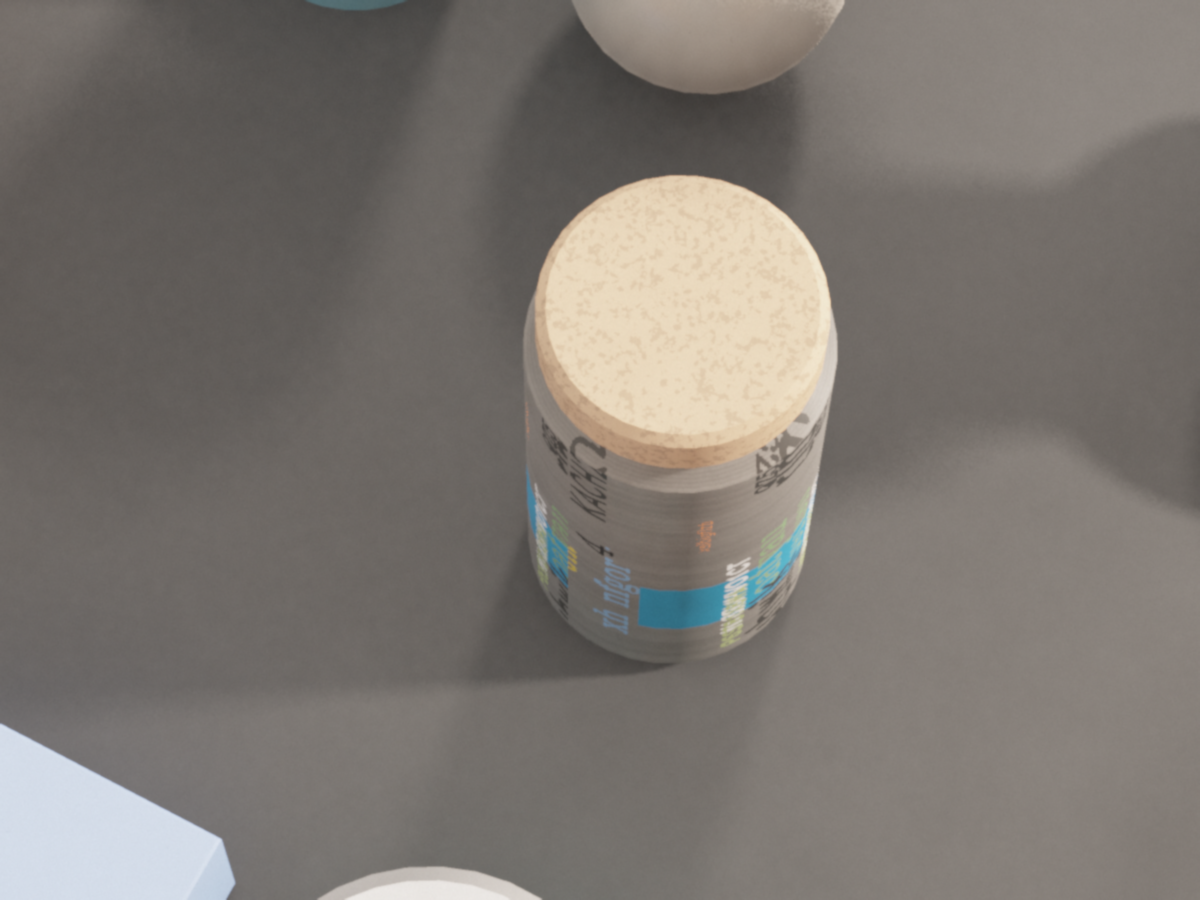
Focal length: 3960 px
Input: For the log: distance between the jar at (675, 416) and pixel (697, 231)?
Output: 1.5 inches
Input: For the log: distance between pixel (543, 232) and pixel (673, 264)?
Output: 6.0 inches
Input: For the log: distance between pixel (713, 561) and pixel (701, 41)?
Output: 5.2 inches
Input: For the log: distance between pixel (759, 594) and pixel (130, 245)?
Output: 6.9 inches
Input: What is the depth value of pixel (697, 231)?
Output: 30.1 inches
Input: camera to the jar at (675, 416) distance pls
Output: 29.6 inches
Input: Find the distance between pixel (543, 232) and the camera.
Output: 35.9 inches
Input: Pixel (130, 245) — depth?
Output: 35.8 inches
